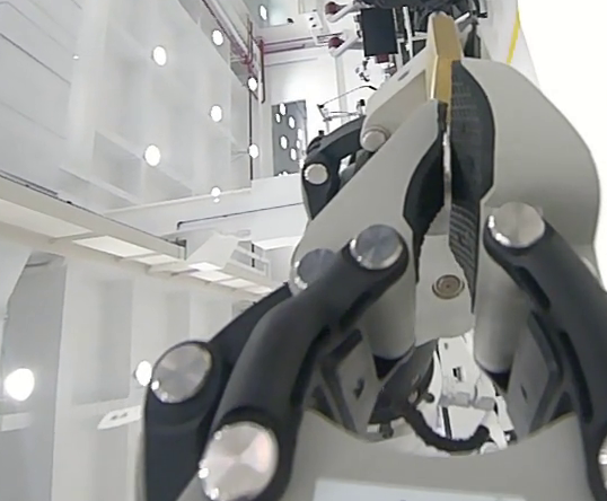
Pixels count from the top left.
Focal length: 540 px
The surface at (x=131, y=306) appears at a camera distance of 5.36m.
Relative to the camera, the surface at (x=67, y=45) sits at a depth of 4.48m.
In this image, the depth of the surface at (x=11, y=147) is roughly 4.04m.
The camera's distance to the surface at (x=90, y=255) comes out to 4.72m.
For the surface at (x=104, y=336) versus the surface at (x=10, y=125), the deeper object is the surface at (x=104, y=336).
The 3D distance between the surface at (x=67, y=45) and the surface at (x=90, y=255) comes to 1.69m.
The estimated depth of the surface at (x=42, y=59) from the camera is 4.24m.
